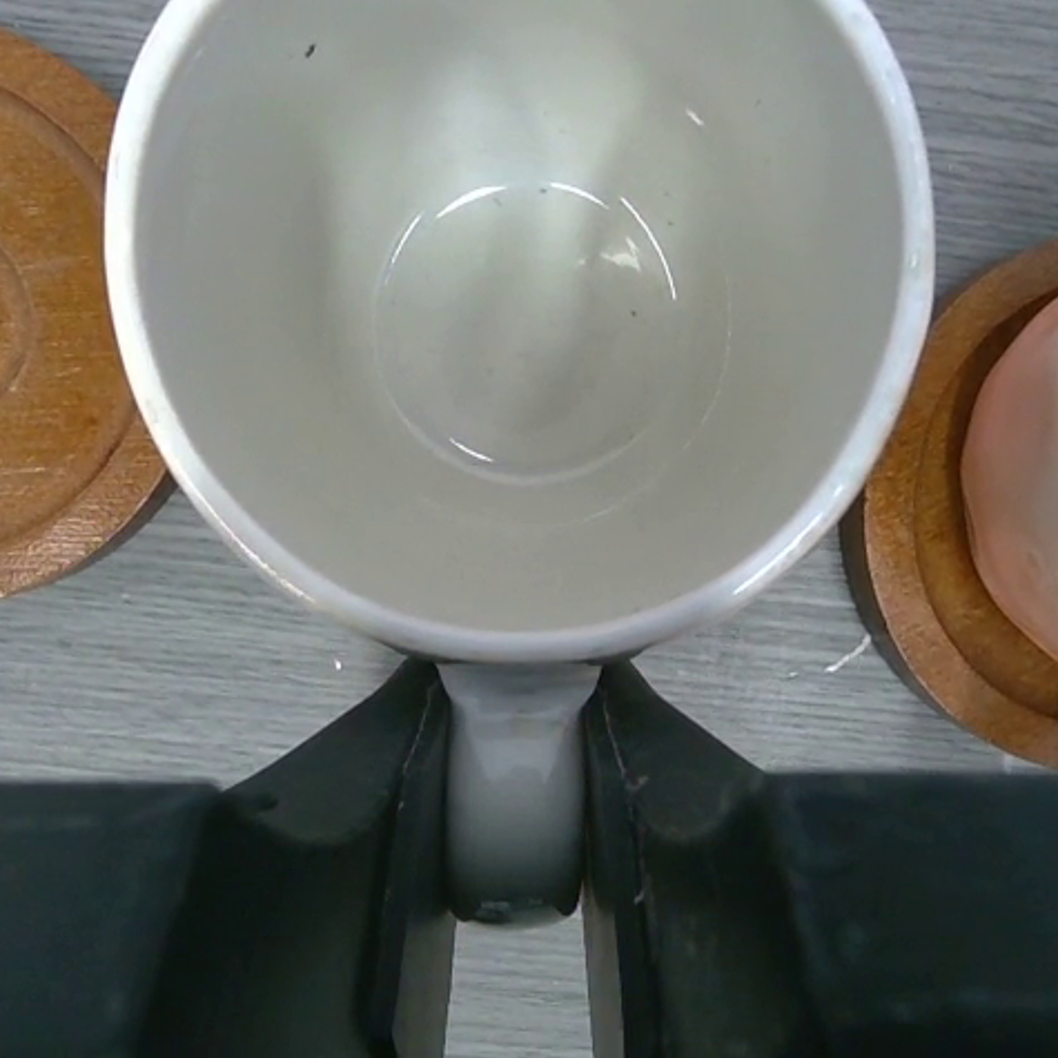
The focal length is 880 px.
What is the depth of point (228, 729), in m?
0.180
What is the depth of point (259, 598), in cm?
17.8
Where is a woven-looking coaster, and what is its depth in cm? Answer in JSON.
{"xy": [932, 615], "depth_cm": 17.2}
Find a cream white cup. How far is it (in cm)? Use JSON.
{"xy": [522, 297], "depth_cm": 15.4}
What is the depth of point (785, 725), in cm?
18.4
